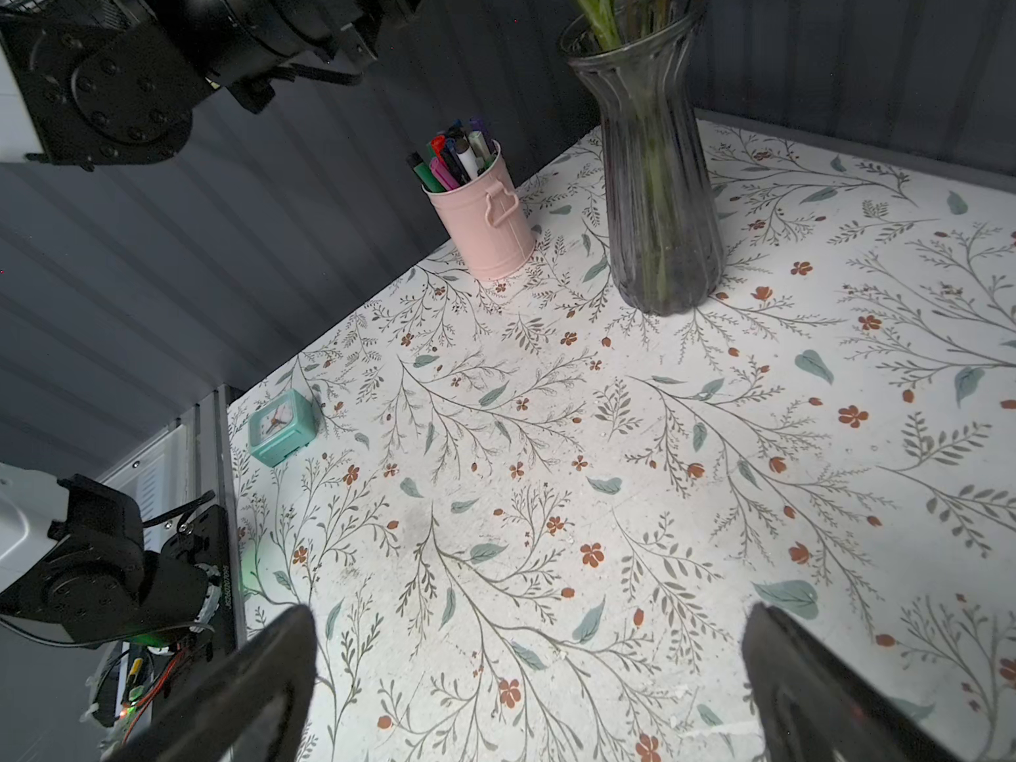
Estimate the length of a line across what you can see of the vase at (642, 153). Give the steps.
True size ≈ 19.9 cm
Opposite edges: (634, 40), (654, 314)
Size in pixels = √((654 - 634)² + (314 - 40)²) = 275 px
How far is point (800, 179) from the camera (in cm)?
45.1
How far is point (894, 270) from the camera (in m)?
0.356
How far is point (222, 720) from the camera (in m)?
0.068
